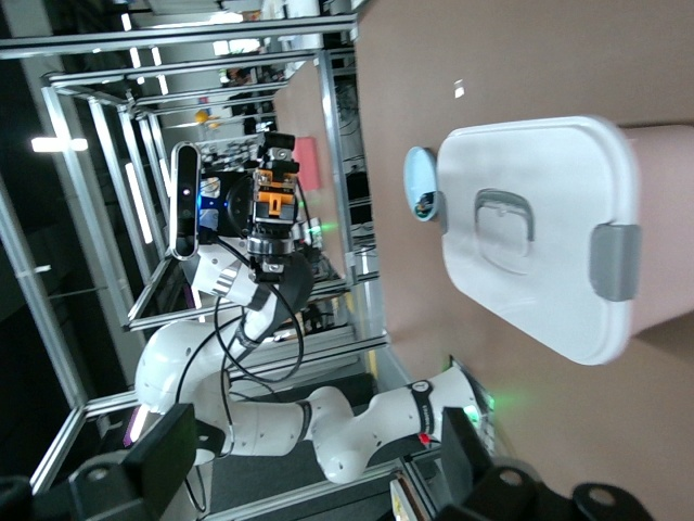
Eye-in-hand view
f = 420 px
### Estimate the distance that separates the surface at (470, 391) and the surface at (560, 288). Report lengths in millimetres. A rough figure will do.
665 mm.

### How far is the surface at (474, 288) from where the picture was taken, in millimetres? A rough figure will do.
589 mm.

### How far is the surface at (560, 288) from me, looking through this camera, in millimetres? A rough figure will do.
416 mm.

